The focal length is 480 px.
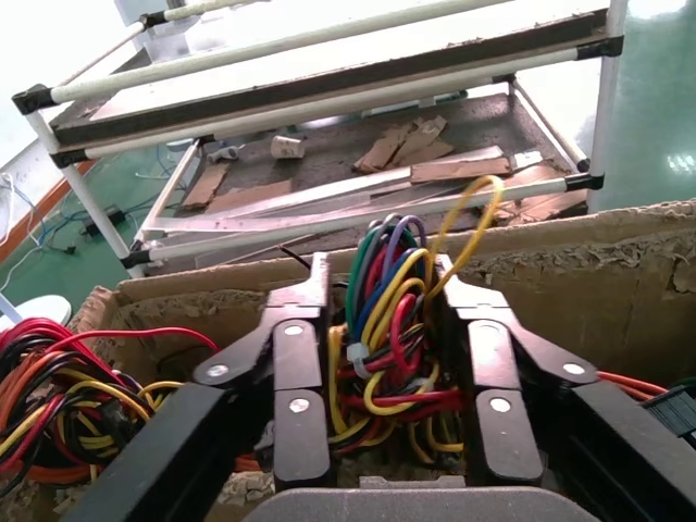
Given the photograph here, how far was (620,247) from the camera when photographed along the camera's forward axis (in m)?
0.187

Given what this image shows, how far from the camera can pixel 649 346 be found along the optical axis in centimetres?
20.2

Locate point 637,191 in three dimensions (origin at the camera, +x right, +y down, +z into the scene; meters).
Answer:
(1.077, -0.257, 1.751)

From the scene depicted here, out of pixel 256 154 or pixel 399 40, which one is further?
pixel 256 154

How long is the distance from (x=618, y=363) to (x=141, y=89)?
1052 mm

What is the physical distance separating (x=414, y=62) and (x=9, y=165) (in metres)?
2.591

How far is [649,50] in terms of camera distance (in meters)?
2.623

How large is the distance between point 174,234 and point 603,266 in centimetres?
120.1

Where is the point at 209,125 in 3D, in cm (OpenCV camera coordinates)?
(-25.9, -25.3, 88.6)

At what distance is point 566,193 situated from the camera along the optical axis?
98.4 cm

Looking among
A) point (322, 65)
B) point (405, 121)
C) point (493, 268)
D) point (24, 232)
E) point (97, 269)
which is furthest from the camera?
point (24, 232)

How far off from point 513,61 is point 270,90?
0.428 meters

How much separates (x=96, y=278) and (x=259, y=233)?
1385 mm

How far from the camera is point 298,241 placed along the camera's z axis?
114.5 cm

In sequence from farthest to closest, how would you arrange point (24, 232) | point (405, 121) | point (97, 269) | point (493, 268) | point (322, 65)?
1. point (24, 232)
2. point (97, 269)
3. point (405, 121)
4. point (322, 65)
5. point (493, 268)

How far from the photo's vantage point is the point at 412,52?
0.825 m

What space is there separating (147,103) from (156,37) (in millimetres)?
394

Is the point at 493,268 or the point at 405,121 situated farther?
the point at 405,121

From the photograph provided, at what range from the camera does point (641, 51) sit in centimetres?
263.0

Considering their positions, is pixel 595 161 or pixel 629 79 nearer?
pixel 595 161

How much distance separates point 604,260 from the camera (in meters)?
0.189

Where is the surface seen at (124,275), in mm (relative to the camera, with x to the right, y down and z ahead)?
(-1002, 66, 2122)

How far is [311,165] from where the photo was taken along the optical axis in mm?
1441
